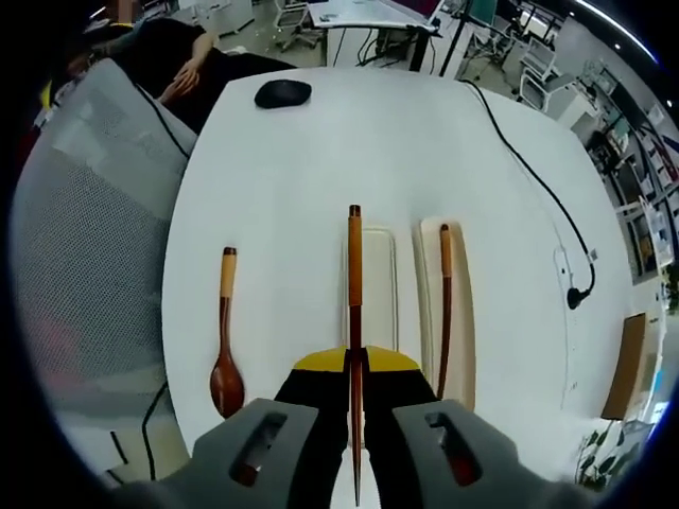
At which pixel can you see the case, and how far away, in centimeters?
(429, 306), 21.1 centimeters

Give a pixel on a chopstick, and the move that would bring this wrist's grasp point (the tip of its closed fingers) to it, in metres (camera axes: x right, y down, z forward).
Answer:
(354, 286), offset (-0.009, -0.032, 0.004)

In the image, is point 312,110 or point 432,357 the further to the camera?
point 312,110

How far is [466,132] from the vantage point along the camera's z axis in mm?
322

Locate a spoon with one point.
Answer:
(224,350)

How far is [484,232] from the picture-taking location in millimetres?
255

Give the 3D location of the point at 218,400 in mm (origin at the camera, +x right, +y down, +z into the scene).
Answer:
(-134, 154, 158)

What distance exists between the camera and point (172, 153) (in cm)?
25.2

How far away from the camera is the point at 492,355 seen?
0.668ft

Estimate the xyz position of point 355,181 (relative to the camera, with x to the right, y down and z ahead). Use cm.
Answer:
(0.6, -8.0, 26.5)

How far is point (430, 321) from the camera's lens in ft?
0.67

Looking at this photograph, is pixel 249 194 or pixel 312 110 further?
pixel 312 110

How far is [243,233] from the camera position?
23.4 cm

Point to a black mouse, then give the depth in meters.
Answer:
(284,93), 0.294 meters

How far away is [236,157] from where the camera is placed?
0.27 m

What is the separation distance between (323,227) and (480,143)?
12.26 inches

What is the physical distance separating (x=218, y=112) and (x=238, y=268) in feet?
1.03

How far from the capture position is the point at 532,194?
0.29 metres

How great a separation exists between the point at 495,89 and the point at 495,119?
8.928ft

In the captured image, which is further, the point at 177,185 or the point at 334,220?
the point at 177,185

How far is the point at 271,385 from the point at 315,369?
0.15 m
